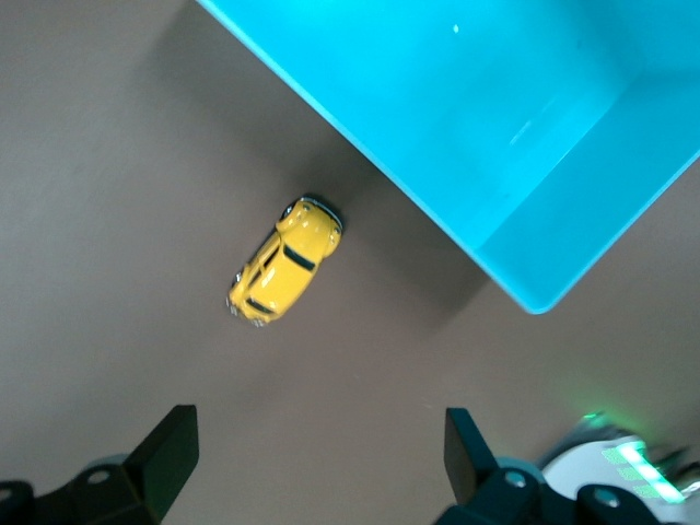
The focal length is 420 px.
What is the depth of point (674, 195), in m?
0.432
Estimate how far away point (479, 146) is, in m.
0.360
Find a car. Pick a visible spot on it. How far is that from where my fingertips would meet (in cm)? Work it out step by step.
Where the fingertips would meet: at (324, 418), depth: about 16.4 cm
Car: at (287, 259), depth: about 32.5 cm
Forward = object depth - fingertip depth = 32.5 - 16.4 = 16.1 cm
Right of the fingertips: about -4.0 cm
Down from the fingertips: about -6.3 cm
Straight-line distance = sqrt(forward^2 + right^2 + down^2) = sqrt(16.1^2 + (-4.0)^2 + (-6.3)^2) = 17.7 cm
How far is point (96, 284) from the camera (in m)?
0.325
